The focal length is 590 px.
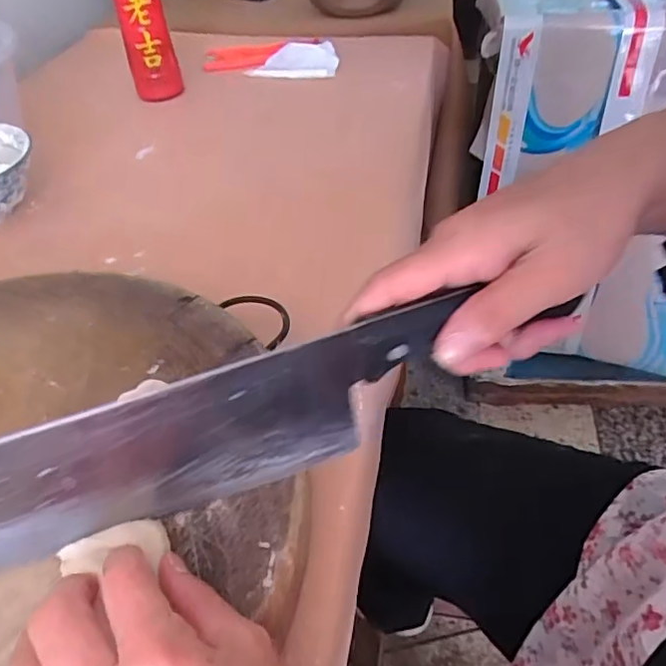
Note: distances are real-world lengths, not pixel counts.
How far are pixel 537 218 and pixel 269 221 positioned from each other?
0.782 m

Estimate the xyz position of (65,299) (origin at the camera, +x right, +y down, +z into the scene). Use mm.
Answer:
(-188, -24, 408)

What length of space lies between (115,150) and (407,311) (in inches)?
27.58

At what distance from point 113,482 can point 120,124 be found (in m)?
0.680

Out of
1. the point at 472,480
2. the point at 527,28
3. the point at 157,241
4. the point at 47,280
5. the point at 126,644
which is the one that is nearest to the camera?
the point at 126,644

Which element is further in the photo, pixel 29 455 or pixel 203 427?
pixel 203 427

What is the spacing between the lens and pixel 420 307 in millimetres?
247

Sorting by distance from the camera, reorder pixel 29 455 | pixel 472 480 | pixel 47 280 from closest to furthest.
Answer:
pixel 29 455
pixel 47 280
pixel 472 480

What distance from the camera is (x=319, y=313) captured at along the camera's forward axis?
1.125m

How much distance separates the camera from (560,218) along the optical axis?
0.747 feet

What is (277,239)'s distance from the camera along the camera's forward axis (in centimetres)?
100.7

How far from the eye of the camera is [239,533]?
10.66 inches

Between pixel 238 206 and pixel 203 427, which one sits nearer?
pixel 203 427

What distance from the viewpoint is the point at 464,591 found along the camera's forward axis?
47.5cm

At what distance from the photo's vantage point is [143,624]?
0.193m

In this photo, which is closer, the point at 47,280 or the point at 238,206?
the point at 47,280

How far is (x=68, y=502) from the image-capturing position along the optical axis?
24.3 centimetres

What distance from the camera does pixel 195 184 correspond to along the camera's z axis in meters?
0.880

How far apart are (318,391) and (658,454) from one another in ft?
3.638

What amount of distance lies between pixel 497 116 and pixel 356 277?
0.399 meters

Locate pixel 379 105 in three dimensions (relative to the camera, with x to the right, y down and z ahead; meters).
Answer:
(0.069, -0.339, 0.868)

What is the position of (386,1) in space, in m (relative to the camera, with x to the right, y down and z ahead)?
(0.082, -0.511, 0.897)

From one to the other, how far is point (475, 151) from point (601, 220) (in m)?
0.767
